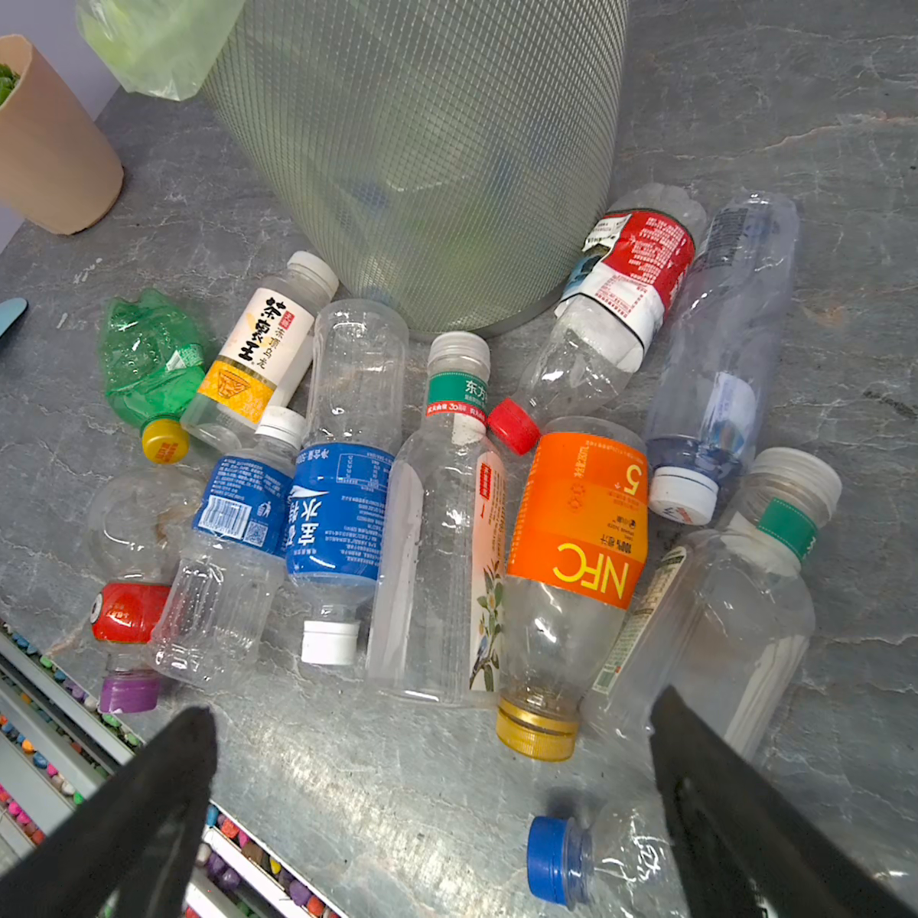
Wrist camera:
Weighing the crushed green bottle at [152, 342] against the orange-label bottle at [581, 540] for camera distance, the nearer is the orange-label bottle.
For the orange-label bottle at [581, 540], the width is 63 mm.
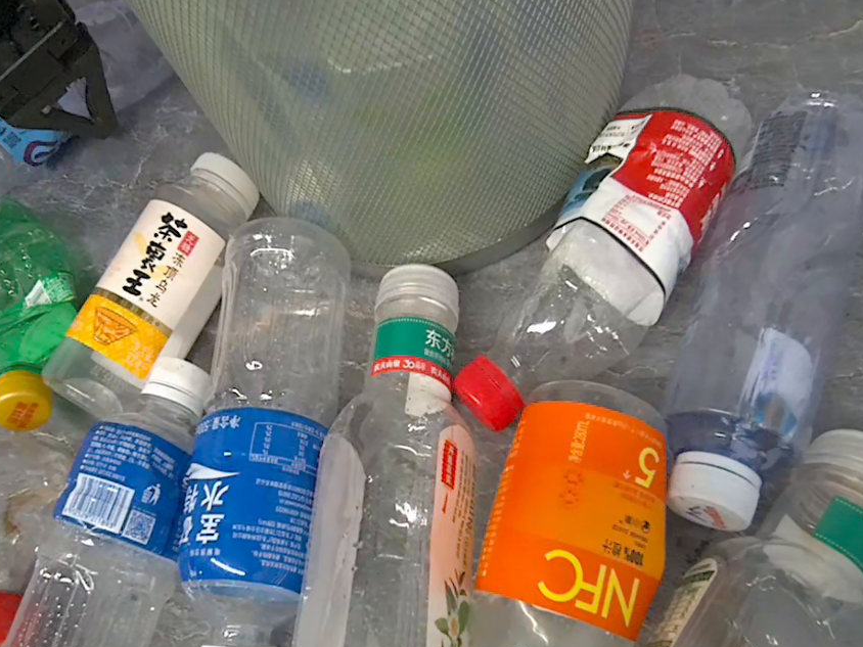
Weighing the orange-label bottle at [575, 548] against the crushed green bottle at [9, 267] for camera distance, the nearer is the orange-label bottle.
